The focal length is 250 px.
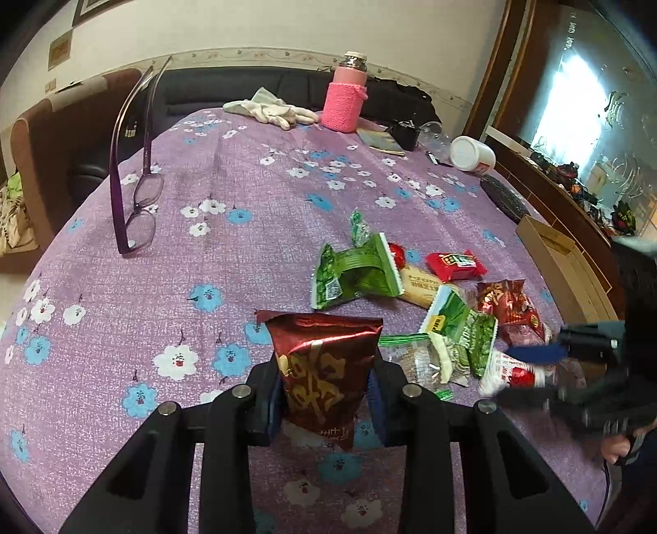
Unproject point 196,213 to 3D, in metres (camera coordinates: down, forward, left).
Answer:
(-0.058, 0.208, 0.121)

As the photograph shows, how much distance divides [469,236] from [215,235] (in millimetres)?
291

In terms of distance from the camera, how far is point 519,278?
24.0cm

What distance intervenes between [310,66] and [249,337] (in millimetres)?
1655

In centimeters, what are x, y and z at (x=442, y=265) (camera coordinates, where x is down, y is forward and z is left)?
(-1.0, 21.1, -10.4)

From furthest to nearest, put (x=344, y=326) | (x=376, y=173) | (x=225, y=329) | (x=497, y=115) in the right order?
(x=497, y=115) → (x=376, y=173) → (x=225, y=329) → (x=344, y=326)

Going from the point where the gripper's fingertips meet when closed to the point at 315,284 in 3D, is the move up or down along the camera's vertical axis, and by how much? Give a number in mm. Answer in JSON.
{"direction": "up", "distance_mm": 30}

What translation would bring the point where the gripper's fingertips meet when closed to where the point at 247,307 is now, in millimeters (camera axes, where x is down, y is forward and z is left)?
(-15, 28, 51)

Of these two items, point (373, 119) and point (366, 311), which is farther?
point (373, 119)

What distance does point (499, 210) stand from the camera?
1.314 feet

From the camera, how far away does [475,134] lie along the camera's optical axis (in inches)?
51.14

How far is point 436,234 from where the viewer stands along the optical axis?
268mm

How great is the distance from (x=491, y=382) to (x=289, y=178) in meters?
0.28

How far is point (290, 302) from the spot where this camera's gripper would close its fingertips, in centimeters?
4.7

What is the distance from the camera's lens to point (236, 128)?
1.290 feet

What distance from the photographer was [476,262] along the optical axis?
0.751 feet

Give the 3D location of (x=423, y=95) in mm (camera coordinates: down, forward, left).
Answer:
(-1175, 1243, -634)

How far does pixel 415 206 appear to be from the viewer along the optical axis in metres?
0.29

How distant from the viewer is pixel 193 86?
0.94 m

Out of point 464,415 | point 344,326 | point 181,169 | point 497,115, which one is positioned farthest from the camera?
point 497,115

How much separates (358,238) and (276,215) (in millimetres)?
80

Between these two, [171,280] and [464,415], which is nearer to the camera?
[464,415]

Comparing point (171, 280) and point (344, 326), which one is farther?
point (171, 280)

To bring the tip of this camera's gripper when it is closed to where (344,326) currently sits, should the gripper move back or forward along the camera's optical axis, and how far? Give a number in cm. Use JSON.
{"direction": "back", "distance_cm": 3.6}

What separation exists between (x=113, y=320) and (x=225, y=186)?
0.18m

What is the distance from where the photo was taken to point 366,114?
1.23 metres

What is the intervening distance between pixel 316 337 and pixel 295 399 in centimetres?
2.9
